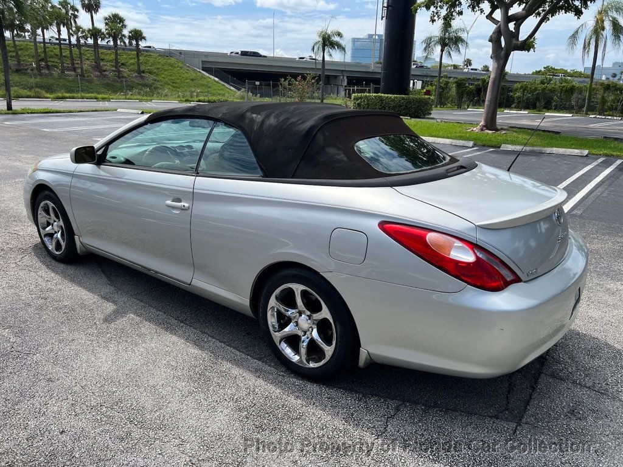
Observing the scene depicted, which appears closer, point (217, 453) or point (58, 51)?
point (217, 453)

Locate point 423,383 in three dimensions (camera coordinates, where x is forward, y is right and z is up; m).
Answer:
(2.79, 0.64, -0.86)

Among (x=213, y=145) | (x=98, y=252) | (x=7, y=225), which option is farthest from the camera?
(x=7, y=225)

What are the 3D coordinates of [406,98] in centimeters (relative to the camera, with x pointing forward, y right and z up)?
(2286, 445, 636)

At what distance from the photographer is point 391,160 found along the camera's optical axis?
9.76ft

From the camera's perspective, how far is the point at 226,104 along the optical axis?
3.59m

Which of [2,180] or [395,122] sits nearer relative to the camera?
[395,122]

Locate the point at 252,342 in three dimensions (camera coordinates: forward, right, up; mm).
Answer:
(3242, -391, -724)

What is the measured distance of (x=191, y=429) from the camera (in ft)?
7.84

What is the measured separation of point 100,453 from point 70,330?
134 centimetres

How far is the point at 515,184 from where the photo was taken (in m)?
2.96

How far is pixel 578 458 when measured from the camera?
2207 mm

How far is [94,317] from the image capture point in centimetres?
352

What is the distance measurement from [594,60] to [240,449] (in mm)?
39360

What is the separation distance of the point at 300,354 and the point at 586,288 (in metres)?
2.75

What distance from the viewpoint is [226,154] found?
319cm

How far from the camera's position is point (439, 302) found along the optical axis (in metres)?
2.22

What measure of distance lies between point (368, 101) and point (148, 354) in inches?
858

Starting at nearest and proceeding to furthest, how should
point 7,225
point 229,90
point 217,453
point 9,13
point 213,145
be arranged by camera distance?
point 217,453 < point 213,145 < point 7,225 < point 9,13 < point 229,90

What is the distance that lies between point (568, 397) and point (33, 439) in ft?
9.00

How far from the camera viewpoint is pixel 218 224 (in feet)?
9.86

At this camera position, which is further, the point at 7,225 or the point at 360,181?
the point at 7,225

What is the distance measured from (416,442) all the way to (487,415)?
0.46 meters
